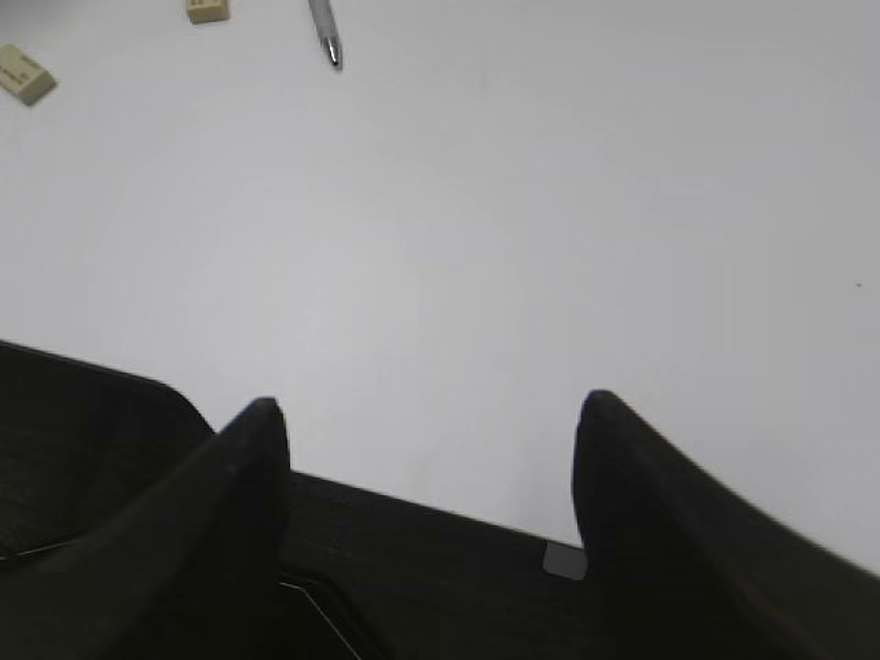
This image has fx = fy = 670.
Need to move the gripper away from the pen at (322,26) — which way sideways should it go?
right
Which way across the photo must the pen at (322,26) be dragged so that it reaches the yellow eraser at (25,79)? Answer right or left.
left
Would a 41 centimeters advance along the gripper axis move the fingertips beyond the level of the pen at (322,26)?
yes
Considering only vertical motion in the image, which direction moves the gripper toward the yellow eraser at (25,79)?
up
